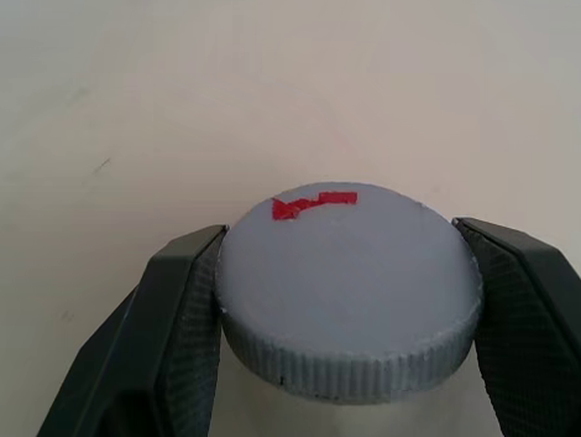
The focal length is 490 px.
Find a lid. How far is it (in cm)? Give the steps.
Position in the image: (350, 285)
Edge pixels: (216, 293), (482, 293)
Apparent size = 482 - 216 = 266 px
Real size ≈ 4.4 cm
Depth = focal length × real size / apparent size = 490 × 4.4 / 266 = 8.1 cm
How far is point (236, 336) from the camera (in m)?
0.077
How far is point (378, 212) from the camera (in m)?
0.092
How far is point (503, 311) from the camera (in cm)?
7.6
